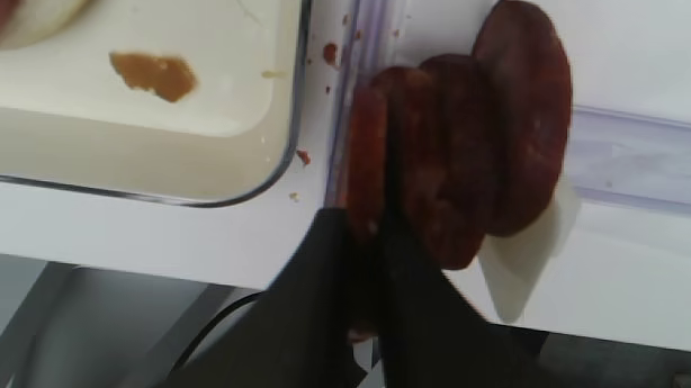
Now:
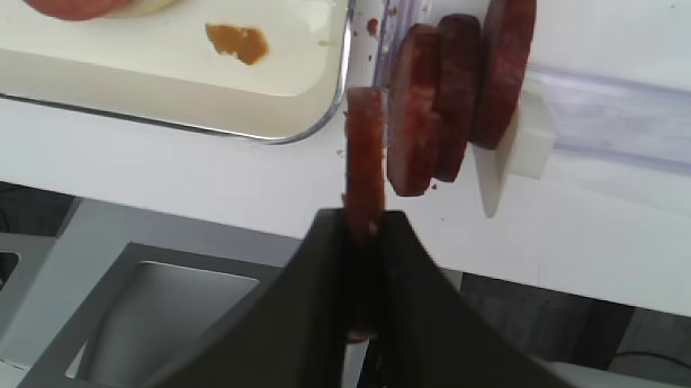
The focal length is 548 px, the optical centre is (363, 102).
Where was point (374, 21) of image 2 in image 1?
[332, 47]
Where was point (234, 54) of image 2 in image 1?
[151, 90]
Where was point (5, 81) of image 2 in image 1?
out of view
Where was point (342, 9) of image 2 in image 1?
[292, 33]
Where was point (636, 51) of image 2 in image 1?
[651, 82]
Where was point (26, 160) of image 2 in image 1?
out of view
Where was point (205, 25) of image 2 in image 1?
[109, 54]
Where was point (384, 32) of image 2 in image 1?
[348, 63]
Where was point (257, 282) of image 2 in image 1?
hidden
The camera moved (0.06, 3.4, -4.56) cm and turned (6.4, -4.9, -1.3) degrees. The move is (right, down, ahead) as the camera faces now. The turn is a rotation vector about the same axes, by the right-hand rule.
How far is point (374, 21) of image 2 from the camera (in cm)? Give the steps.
Match in image 1: (332, 47)
Lens distortion: small
With the camera's turn undone = (332, 47) rotated by (-6.4, 4.9, 1.3) degrees = (380, 108)
Disparity in y = 108 - 21 = 87 px
Pixels from centre = 108 - 102 = 6 px
Depth = (focal length · move down - pixels from centre · move ahead) / disparity = (548 · 3.4 - 6 · (-4.56)) / 87 = (1863.2 - (-27.36)) / 87 = 1890.56 / 87 = 21.7 cm
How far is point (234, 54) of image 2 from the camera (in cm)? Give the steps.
Match in image 1: (151, 90)
Lens distortion: small
With the camera's turn undone = (151, 90) rotated by (-6.4, 4.9, 1.3) degrees = (202, 147)
Disparity in y = 147 - 54 = 93 px
Pixels from centre = 147 - 102 = 45 px
Depth = (focal length · move down - pixels from centre · move ahead) / disparity = (548 · 3.4 - 45 · (-4.56)) / 93 = (1863.2 - (-205.2)) / 93 = 2068.4 / 93 = 22.2 cm
